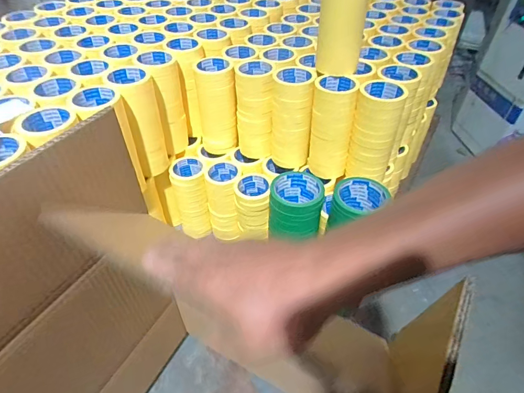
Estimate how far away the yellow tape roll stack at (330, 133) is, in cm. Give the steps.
Edge pixels: (338, 76), (325, 179)
True span ≈ 25.0 cm
Span in pixels = √((338 − 325)² + (179 − 76)²) = 104 px
Focal length ≈ 350 px
Distance = focal length × true span / span in pixels = 350 × 25.0 / 104 = 84.1 cm
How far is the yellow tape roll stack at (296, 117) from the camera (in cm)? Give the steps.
Edge pixels: (296, 66), (286, 168)
True span ≈ 25.2 cm
Span in pixels = √((296 − 286)² + (168 − 66)²) = 102 px
Distance = focal length × true span / span in pixels = 350 × 25.2 / 102 = 86.5 cm
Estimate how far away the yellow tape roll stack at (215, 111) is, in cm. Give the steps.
Edge pixels: (212, 57), (223, 153)
True span ≈ 25.7 cm
Span in pixels = √((223 − 212)² + (153 − 57)²) = 97 px
Distance = focal length × true span / span in pixels = 350 × 25.7 / 97 = 92.7 cm
